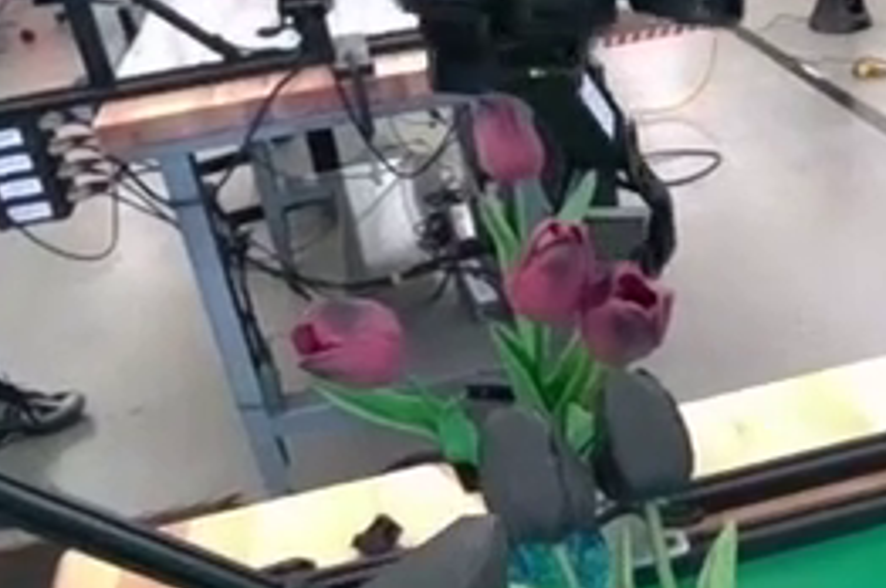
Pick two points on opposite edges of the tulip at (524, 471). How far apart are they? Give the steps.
Physical span ≈ 4.6 cm
Opposite edges: (487, 420), (571, 535)
Span in pixels = √((571 − 487)² + (535 − 420)²) = 142 px
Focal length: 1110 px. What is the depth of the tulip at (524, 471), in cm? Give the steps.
Distance = focal length × physical span ÷ span in pixels = 1110 × 4.6 ÷ 142 = 36.0 cm
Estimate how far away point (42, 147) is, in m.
1.82
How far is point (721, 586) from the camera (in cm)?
36.1
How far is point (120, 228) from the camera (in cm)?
343.0
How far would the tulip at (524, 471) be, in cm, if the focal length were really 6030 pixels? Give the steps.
Distance = focal length × physical span ÷ span in pixels = 6030 × 4.6 ÷ 142 = 195.3 cm
